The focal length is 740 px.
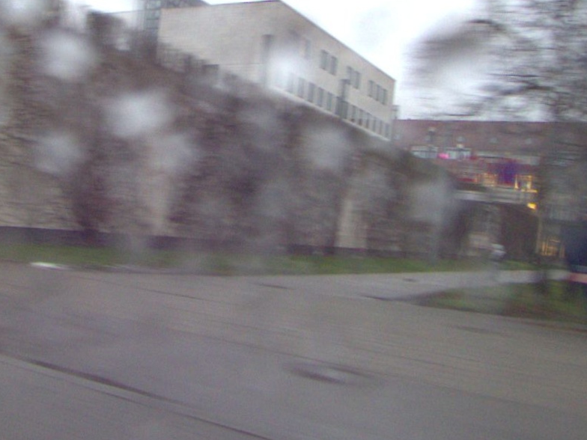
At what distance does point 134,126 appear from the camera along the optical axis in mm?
22799

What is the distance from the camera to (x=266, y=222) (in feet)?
105

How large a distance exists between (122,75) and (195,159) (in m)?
5.01

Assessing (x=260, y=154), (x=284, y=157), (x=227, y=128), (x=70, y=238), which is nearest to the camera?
(x=70, y=238)

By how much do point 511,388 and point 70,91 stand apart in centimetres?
1591

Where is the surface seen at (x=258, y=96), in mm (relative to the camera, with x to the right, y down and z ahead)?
(-1525, -4999, 31432)

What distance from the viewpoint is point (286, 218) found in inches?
1322

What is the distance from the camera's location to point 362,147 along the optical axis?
41.6 metres

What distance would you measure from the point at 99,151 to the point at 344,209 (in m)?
20.7

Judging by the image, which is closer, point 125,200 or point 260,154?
point 125,200

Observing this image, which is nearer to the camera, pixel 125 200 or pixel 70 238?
pixel 70 238

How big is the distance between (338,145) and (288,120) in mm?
6043

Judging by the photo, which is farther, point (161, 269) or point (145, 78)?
point (145, 78)

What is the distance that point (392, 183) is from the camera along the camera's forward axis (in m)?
47.2

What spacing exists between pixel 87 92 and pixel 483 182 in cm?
1093

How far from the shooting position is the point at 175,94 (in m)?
24.8

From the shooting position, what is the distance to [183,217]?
25.8 meters

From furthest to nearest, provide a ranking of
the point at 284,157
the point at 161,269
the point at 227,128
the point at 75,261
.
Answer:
the point at 284,157
the point at 227,128
the point at 161,269
the point at 75,261

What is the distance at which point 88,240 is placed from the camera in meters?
21.1

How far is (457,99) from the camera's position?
19.4 m

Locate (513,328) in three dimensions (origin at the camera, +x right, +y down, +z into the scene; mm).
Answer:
(3465, 1690, 12793)

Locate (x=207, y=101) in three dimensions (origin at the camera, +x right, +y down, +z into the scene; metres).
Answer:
(-3.14, -4.12, 26.63)

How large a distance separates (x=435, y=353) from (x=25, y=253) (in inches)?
391
